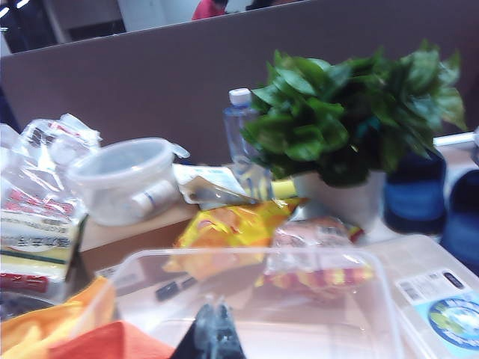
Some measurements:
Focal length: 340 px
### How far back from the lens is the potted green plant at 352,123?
Roughly 39.4 cm from the viewpoint.

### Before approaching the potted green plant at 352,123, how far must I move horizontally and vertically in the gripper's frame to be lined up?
Go 12.7 cm right and 7.0 cm down.

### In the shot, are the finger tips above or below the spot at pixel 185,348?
In the shot, the finger tips are above the spot at pixel 185,348.

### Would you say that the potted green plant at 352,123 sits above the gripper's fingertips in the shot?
Yes.

